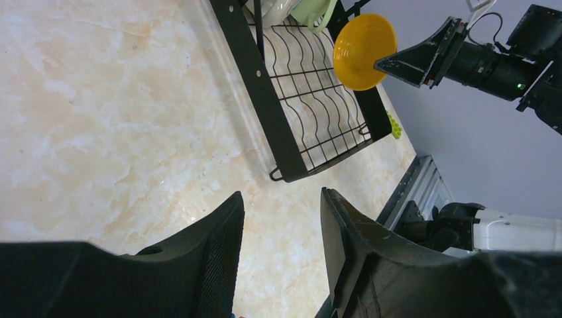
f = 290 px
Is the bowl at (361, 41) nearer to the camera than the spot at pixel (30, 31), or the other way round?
The spot at pixel (30, 31)
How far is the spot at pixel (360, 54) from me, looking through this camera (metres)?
0.496 m
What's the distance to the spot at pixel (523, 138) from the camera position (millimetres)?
679 mm
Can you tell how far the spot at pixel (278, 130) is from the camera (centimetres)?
38.4 cm
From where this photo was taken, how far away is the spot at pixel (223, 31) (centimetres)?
43.8 cm
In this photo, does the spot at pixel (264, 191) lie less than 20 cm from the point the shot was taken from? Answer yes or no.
No
